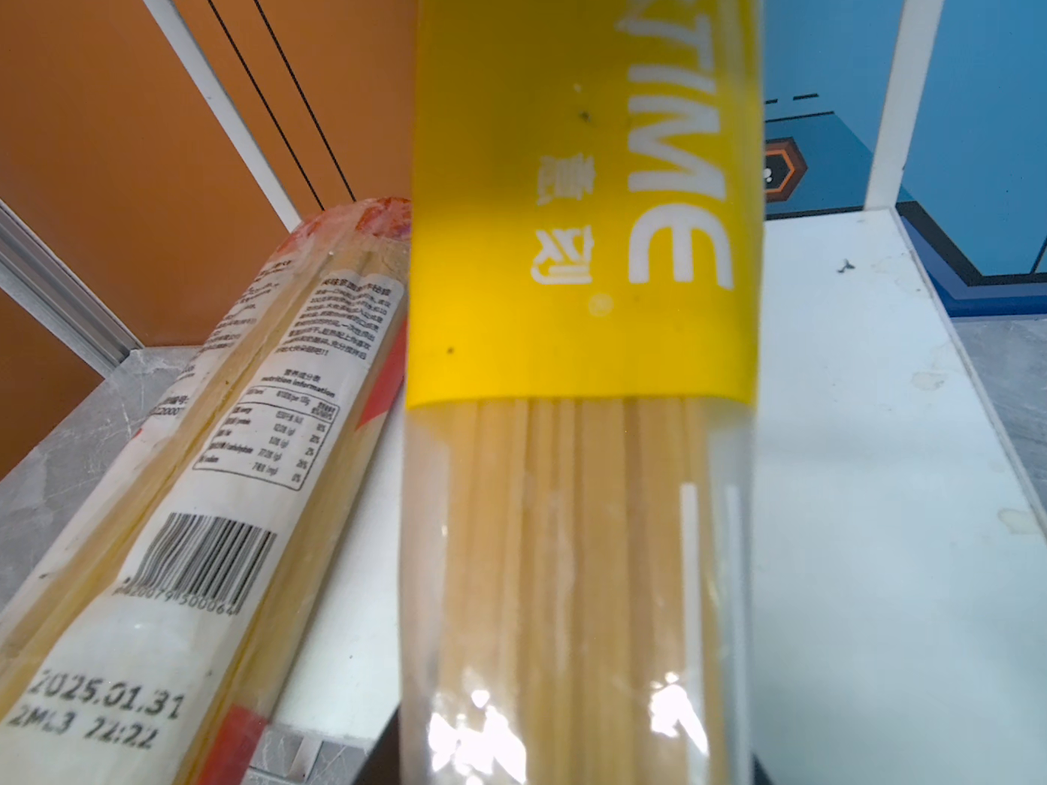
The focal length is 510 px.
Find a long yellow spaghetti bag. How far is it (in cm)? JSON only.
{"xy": [95, 744], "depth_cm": 9.9}
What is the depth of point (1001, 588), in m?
0.11
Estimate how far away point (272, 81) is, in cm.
38.2
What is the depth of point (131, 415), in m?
0.53
